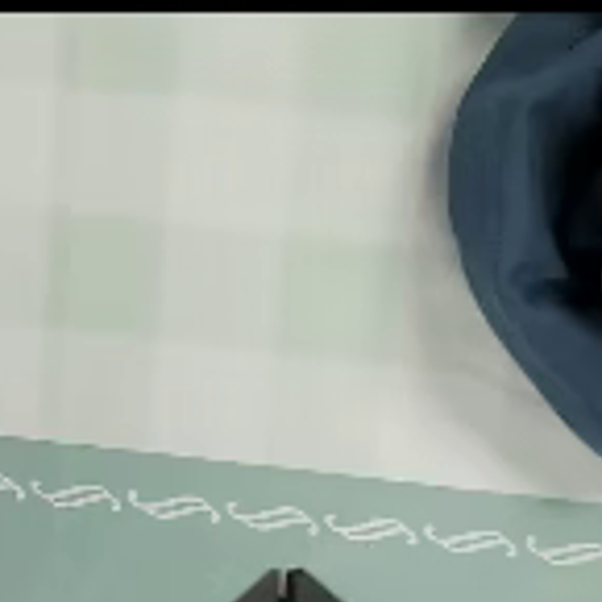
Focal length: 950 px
Prompt: Please tell me the depth of pixel (x=114, y=350) as seen from the camera. Use centimetres. Tell me briefly.
Response: 34.5 centimetres, roughly.

Prompt: Please tell me the depth of pixel (x=467, y=566) as seen from the camera. Use centimetres. Tell me briefly.
Response: 34.8 centimetres, roughly.

Prompt: Please tell me the depth of pixel (x=529, y=425) as seen from the camera. Use centimetres. Tell me briefly.
Response: 34.3 centimetres, roughly.

Prompt: Please tell me the depth of pixel (x=321, y=529) as seen from the camera. Use centimetres. Tell me briefly.
Response: 34.9 centimetres, roughly.

